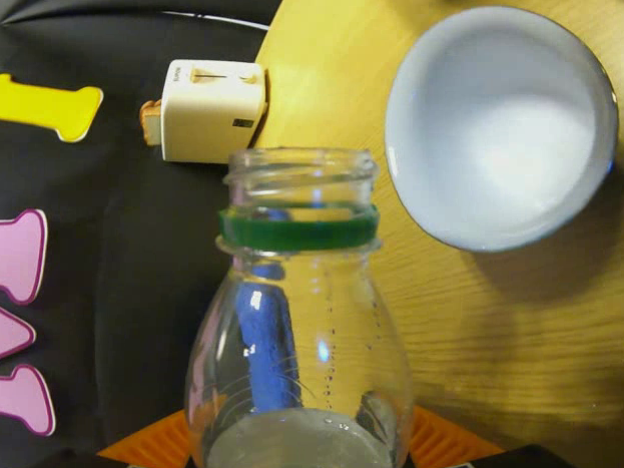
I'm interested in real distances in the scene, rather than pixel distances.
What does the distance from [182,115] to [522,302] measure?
472mm

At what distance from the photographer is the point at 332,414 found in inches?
2.71

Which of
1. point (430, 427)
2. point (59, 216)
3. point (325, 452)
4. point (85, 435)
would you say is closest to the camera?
point (325, 452)

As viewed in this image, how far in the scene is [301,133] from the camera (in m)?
0.36

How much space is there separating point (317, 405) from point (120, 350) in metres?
0.43

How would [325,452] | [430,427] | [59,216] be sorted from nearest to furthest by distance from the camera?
[325,452]
[430,427]
[59,216]

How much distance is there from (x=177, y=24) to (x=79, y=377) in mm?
772

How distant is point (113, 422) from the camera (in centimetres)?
31.1

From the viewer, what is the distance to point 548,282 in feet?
0.37

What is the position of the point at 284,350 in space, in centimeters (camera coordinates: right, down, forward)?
(-0.6, 3.0, 7.0)

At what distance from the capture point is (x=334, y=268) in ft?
0.25

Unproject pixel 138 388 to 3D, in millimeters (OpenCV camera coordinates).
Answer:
(-245, 242, 359)

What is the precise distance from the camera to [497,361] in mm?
132

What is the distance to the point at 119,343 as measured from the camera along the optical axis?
374 millimetres

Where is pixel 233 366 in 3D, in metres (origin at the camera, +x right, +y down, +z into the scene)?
(-0.019, 0.036, 0.071)

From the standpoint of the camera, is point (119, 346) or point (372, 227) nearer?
point (372, 227)

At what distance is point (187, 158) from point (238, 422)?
1.800 ft

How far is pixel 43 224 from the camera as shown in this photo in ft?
1.18

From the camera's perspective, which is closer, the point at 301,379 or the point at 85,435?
the point at 301,379

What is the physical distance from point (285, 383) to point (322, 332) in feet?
0.06

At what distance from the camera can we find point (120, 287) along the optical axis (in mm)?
409

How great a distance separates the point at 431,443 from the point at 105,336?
445mm

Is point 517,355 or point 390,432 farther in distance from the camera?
point 517,355
